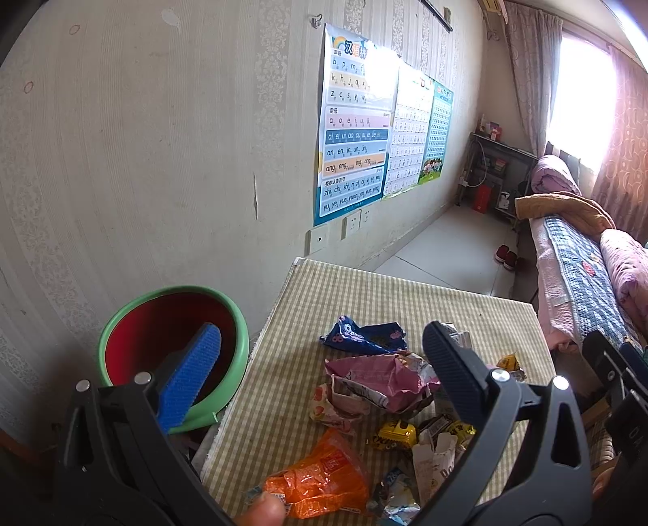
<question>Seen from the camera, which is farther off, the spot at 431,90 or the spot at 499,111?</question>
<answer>the spot at 499,111</answer>
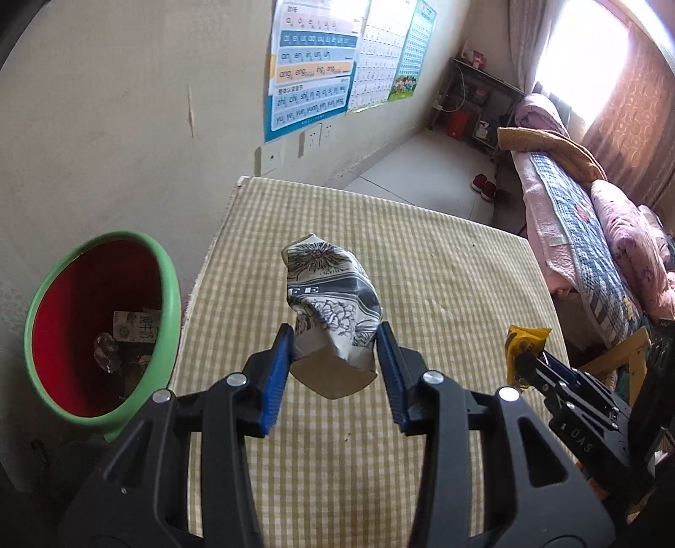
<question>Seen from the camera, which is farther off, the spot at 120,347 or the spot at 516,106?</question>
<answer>the spot at 516,106</answer>
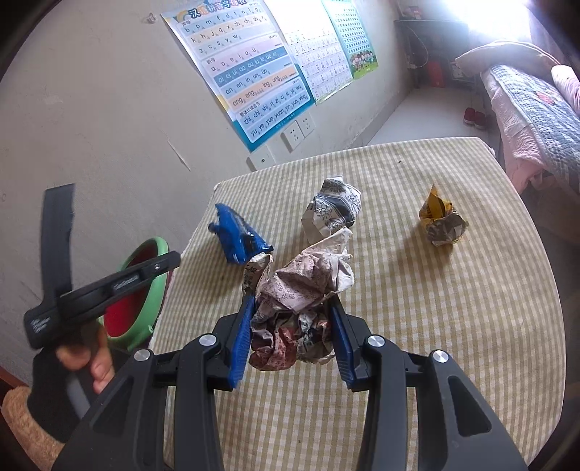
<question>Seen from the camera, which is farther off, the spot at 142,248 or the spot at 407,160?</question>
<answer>the spot at 142,248</answer>
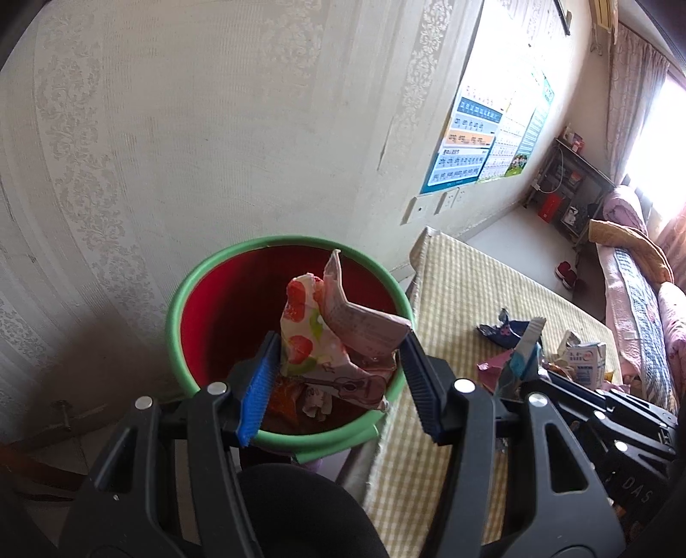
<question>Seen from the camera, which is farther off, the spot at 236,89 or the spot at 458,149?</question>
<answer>the spot at 458,149</answer>
